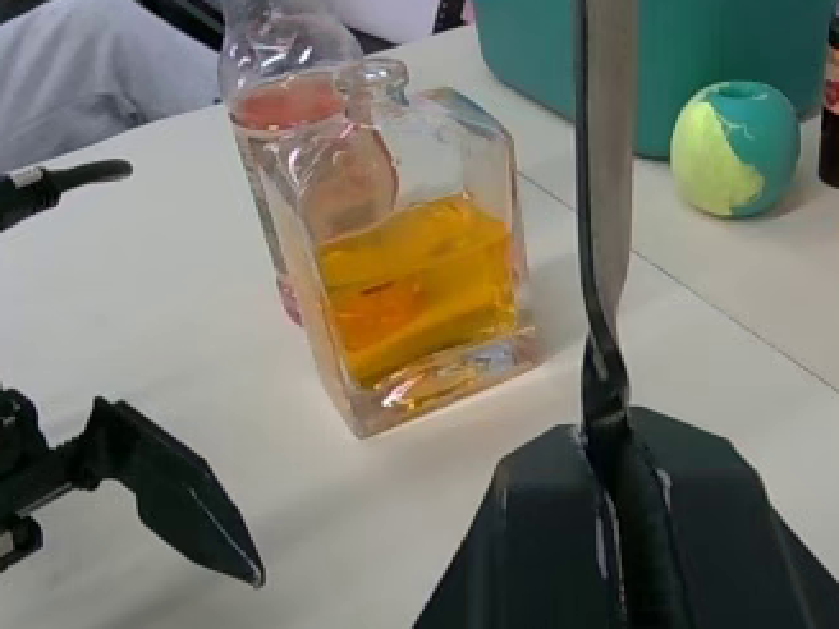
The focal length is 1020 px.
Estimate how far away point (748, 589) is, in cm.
6.7
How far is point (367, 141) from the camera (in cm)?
36.7
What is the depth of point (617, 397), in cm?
9.3
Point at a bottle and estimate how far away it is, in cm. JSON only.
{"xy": [392, 193], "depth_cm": 36.9}
